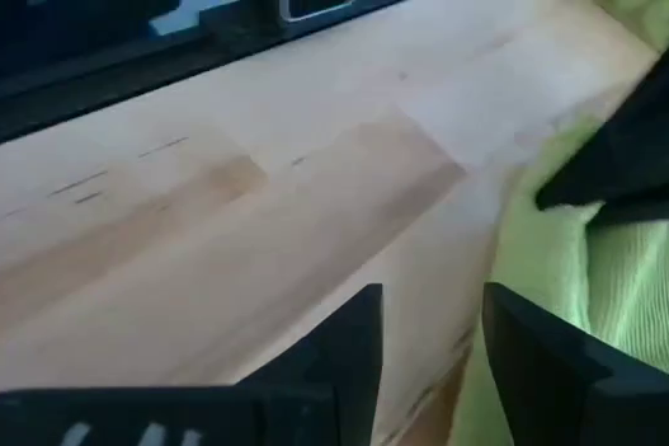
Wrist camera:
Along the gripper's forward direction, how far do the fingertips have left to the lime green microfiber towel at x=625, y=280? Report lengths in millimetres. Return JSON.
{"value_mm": 49}
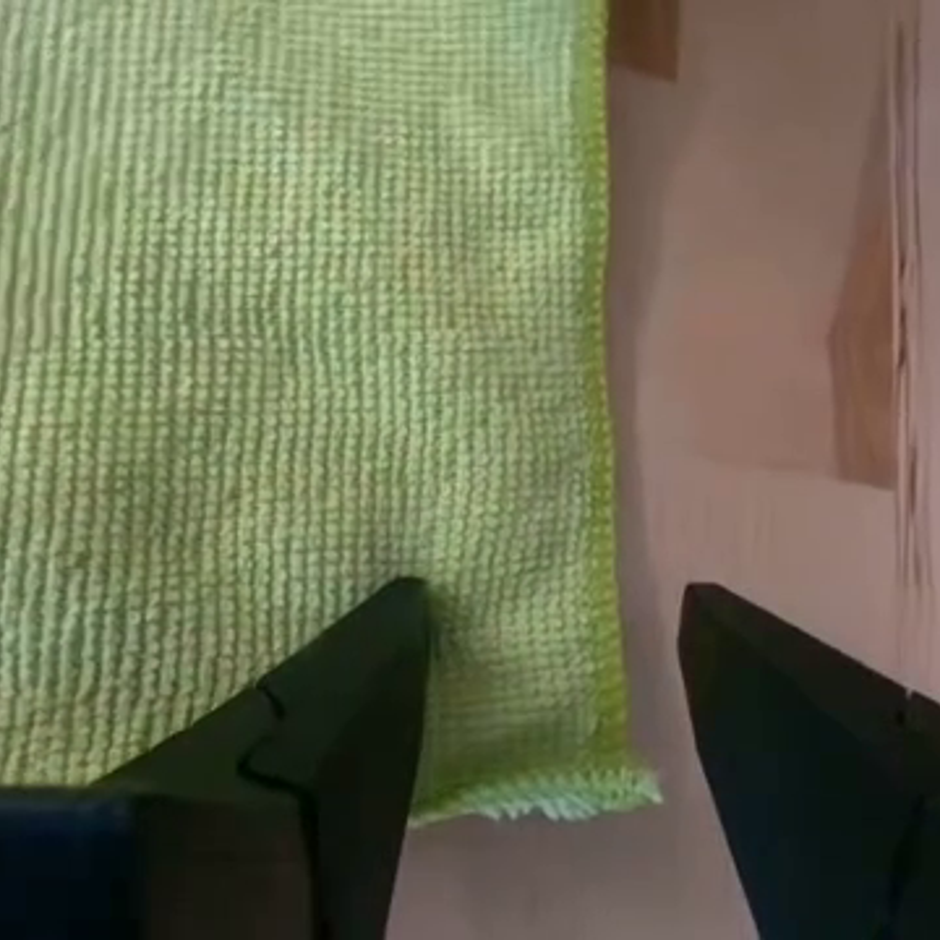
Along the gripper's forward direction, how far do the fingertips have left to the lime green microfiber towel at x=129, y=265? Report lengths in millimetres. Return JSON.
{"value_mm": 8}
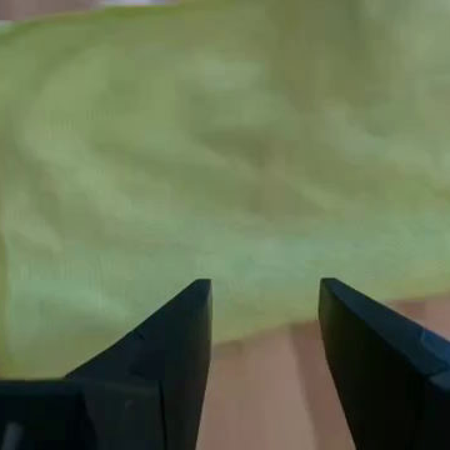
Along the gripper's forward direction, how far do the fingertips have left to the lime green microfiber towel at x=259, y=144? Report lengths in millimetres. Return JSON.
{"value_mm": 75}
